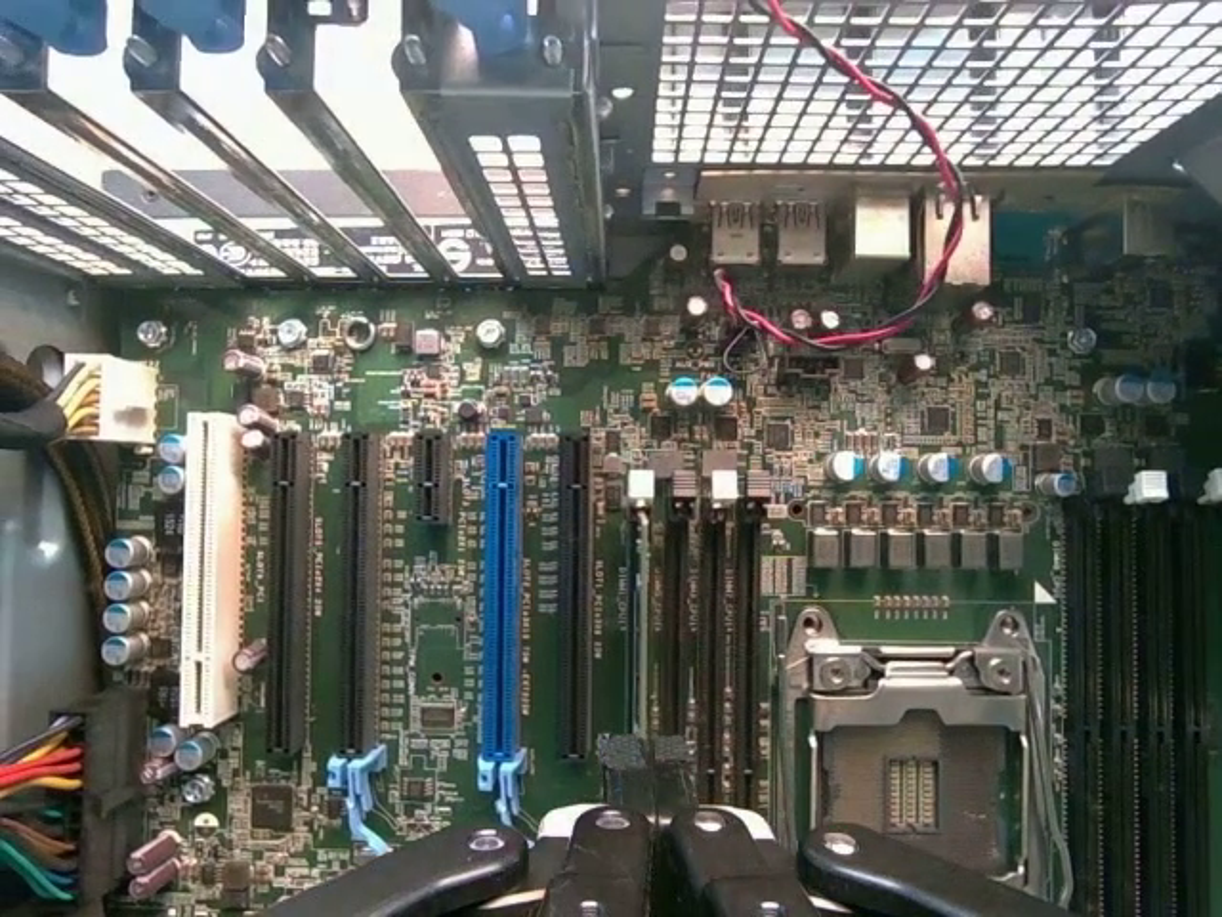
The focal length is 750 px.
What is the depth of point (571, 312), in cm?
22.0
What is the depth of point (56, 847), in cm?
18.8
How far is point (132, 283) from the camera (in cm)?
21.7
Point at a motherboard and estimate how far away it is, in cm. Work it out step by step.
Position in the image: (482, 539)
Edge pixels: (122, 576), (1064, 574)
Size in the image = √((1064 − 122)² + (576 − 574)²) = 942 px
Actual size ≈ 26.9 cm
Distance = focal length × actual size ÷ size in the image = 750 × 26.9 ÷ 942 = 21.4 cm
